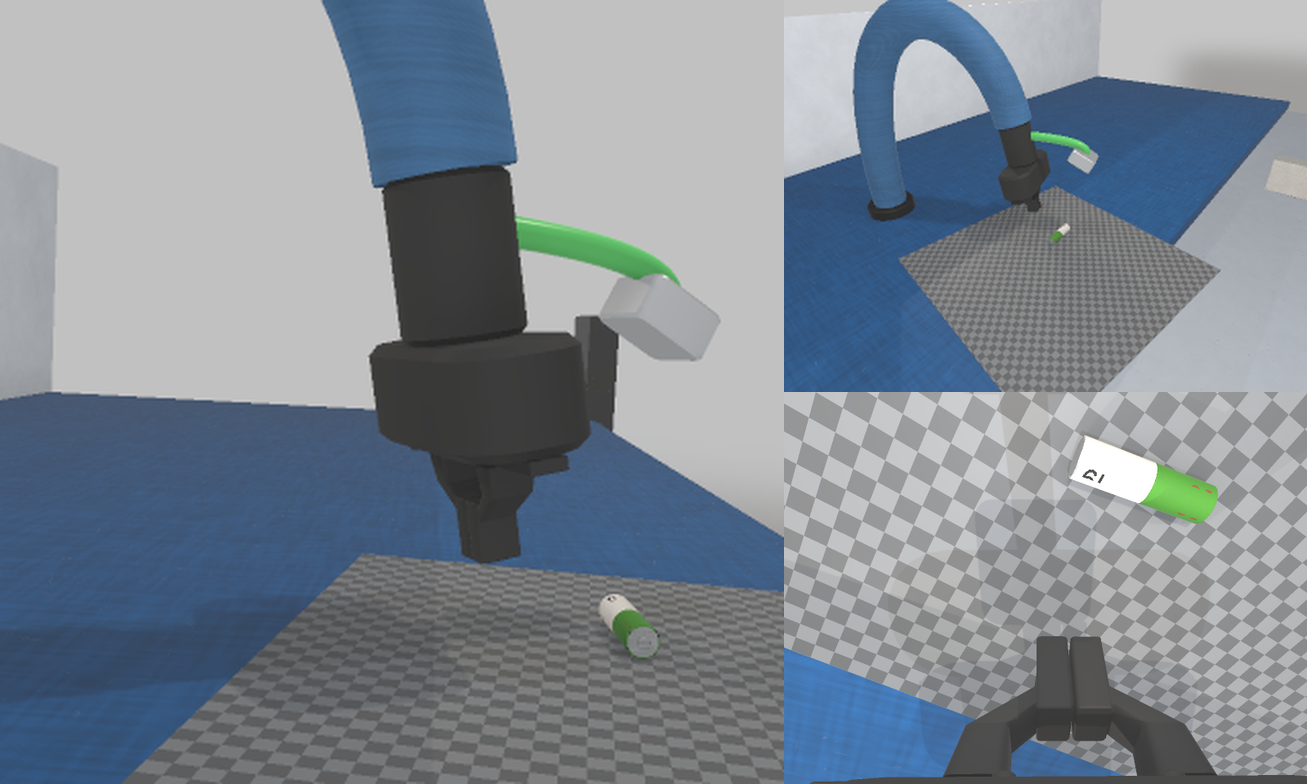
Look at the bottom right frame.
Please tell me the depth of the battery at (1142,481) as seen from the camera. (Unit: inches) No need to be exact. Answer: about 4 inches
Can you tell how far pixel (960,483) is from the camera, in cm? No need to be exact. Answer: about 12 centimetres
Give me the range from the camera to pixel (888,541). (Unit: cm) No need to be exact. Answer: about 13 centimetres
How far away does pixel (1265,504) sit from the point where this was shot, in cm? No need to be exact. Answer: about 13 centimetres
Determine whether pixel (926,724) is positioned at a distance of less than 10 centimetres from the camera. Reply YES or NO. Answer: NO
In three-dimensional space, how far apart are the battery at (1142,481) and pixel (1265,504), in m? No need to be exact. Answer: about 0.06 metres
